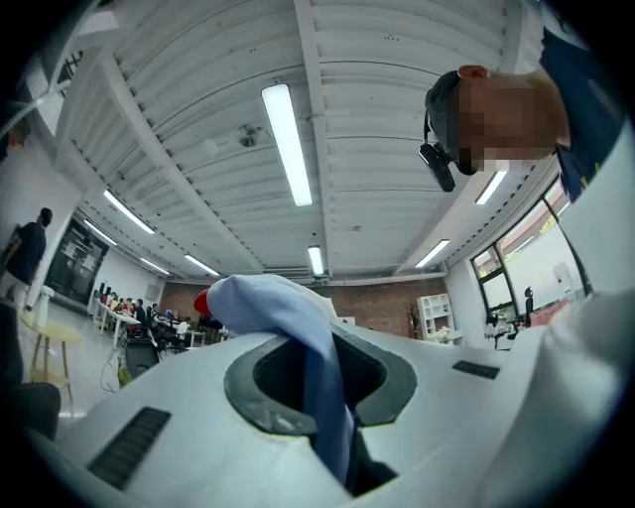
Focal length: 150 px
sensor-to-point at (343, 121) distance = 121 centimeters
the point at (388, 251)/the point at (422, 206) closer to camera = The point at (422, 206)
estimated depth of the point at (256, 221) = 257 centimeters
